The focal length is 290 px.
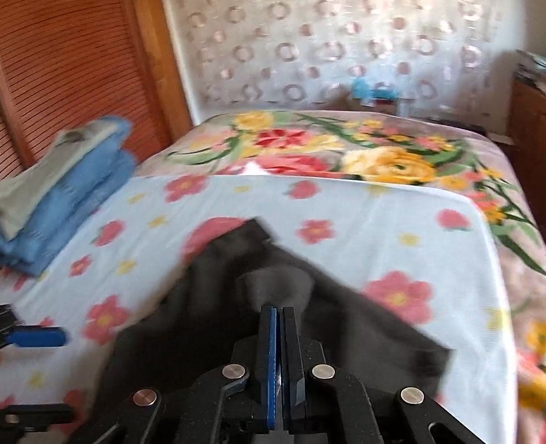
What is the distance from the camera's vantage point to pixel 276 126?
1208 mm

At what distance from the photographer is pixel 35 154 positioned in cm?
69.8

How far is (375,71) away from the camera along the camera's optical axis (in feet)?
5.289

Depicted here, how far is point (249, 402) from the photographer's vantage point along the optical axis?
6.5 cm

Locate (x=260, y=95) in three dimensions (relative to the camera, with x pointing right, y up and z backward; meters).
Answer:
(-0.091, 0.911, -1.973)

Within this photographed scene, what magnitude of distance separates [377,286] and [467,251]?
93 mm

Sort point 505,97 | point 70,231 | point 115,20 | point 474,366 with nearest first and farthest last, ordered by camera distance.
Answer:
point 474,366, point 70,231, point 115,20, point 505,97

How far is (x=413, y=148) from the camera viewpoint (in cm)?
94.1

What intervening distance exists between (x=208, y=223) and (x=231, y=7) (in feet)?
6.497

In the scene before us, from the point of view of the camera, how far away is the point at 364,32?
4.857 feet

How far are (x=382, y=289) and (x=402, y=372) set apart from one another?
70 mm

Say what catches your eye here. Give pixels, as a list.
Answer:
- pants (279, 288)
- slatted wooden door (24, 66)

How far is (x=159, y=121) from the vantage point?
1.266 metres

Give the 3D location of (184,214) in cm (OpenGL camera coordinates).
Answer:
(-9.9, 0.9, -31.6)

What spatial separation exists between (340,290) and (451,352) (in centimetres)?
9.0

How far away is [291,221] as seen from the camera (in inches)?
10.83

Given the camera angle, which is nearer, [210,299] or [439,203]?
[210,299]

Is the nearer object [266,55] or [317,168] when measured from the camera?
[317,168]
